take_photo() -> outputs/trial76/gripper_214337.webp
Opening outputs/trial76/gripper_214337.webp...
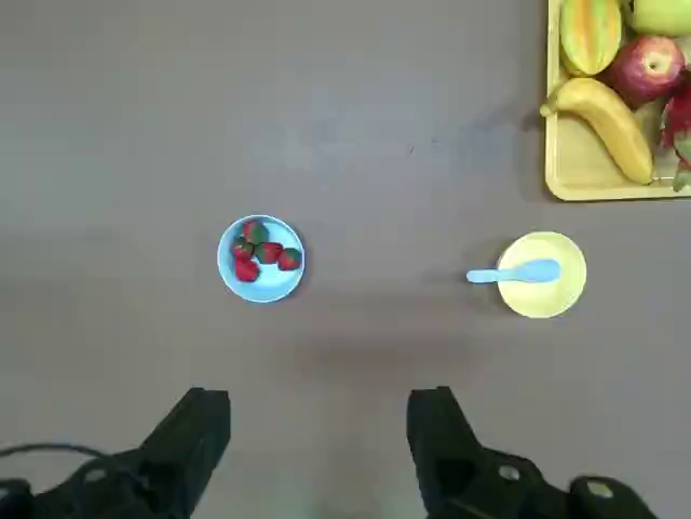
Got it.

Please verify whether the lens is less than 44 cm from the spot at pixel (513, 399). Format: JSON {"result": false}
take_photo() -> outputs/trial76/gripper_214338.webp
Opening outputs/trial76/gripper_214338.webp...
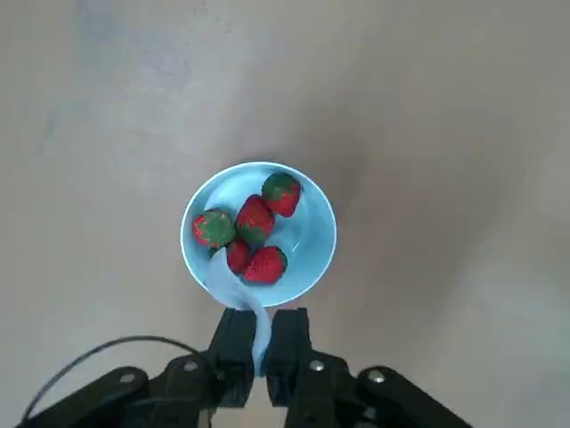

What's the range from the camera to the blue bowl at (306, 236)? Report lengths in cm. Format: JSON {"result_cm": 30.5}
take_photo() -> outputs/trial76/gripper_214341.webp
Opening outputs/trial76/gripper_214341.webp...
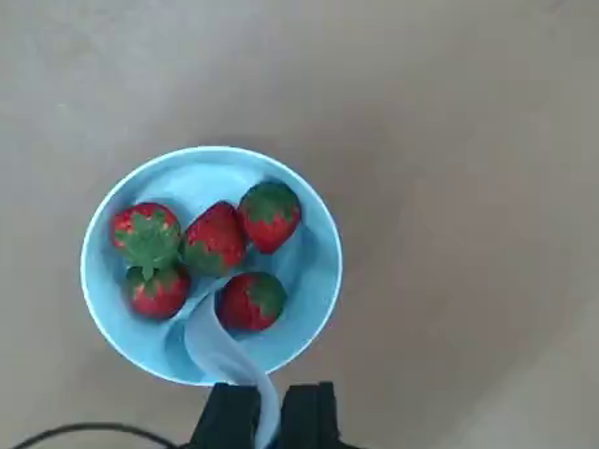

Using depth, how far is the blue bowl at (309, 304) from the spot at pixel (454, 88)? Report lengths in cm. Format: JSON {"result_cm": 14.4}
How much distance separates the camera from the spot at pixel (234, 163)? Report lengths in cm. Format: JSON {"result_cm": 24.6}
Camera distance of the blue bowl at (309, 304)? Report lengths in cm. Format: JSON {"result_cm": 25.8}
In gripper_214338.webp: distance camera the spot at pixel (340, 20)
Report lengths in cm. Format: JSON {"result_cm": 27.7}
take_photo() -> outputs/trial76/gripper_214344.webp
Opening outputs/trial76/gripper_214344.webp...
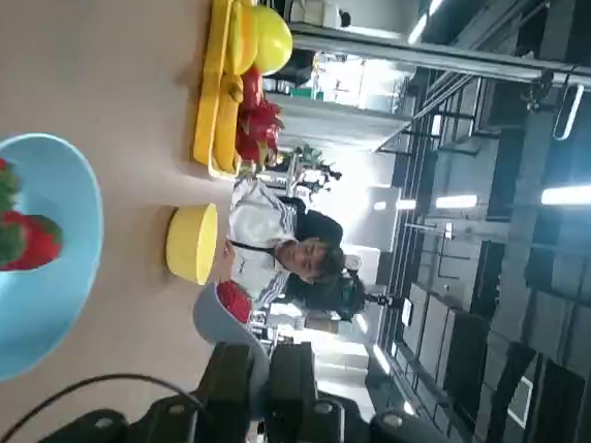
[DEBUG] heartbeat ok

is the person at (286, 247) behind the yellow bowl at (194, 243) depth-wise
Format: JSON {"result": true}
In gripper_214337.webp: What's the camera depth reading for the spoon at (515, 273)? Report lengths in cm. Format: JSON {"result_cm": 56.8}
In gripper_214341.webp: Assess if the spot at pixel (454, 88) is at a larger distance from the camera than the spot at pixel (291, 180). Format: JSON {"result": true}
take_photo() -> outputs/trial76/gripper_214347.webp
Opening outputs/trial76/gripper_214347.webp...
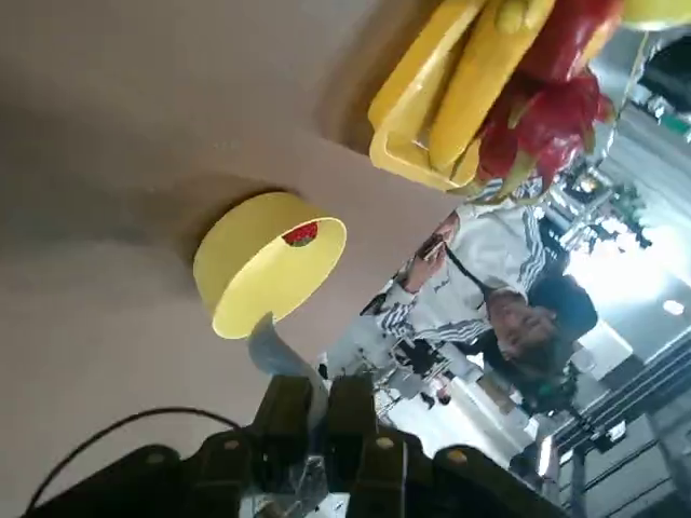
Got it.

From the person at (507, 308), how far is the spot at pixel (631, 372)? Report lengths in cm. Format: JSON {"result_cm": 542.7}
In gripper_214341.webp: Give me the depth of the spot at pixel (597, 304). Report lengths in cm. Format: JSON {"result_cm": 33.7}
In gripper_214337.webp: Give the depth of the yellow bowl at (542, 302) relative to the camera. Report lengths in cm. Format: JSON {"result_cm": 58.7}
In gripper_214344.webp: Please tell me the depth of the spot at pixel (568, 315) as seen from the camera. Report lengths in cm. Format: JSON {"result_cm": 350.0}
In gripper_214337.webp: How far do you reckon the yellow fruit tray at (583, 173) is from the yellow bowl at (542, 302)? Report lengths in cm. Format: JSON {"result_cm": 19.0}
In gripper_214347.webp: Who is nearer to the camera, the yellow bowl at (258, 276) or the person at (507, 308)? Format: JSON {"result": "yellow bowl"}
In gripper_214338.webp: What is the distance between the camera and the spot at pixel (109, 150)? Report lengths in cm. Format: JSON {"result_cm": 27.9}
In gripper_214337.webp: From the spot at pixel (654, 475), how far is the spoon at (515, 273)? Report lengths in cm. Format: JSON {"result_cm": 41.6}
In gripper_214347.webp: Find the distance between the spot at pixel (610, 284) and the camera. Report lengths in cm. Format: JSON {"result_cm": 522.5}
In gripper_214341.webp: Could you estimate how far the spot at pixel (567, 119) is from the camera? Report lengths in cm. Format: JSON {"result_cm": 29.9}
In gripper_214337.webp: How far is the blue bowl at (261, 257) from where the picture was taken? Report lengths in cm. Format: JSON {"result_cm": 57.4}
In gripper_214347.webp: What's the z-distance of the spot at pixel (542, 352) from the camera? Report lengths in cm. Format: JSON {"result_cm": 118.0}
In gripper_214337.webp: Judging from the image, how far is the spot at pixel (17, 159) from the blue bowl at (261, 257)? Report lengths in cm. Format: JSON {"result_cm": 38.9}
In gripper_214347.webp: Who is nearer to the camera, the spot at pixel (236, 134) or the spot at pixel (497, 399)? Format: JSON {"result": "spot at pixel (236, 134)"}
